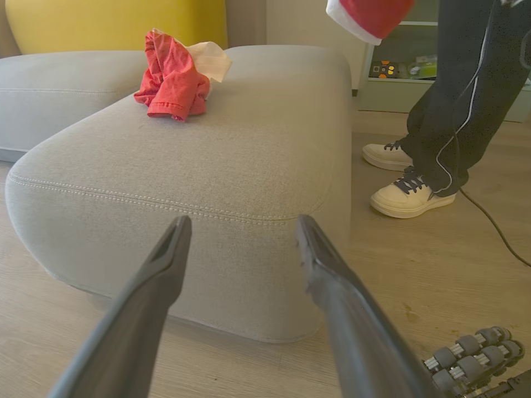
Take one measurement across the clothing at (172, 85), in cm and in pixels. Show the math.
Physical size: about 12.4 cm
Edge pixels: (166, 116), (181, 44)
Size in the image = sqrt((181 - 166)^2 + (116 - 44)^2) = 74 px
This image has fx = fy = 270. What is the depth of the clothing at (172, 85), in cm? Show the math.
Distance from the camera = focal length * physical size / size in the image = 270 * 12.4 / 74 = 45.2 cm
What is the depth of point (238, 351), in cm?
51.9
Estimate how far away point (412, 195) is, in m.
0.770
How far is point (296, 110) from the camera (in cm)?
49.1
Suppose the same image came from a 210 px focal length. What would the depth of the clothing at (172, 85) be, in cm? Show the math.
Distance from the camera = focal length * physical size / size in the image = 210 * 12.4 / 74 = 35.2 cm
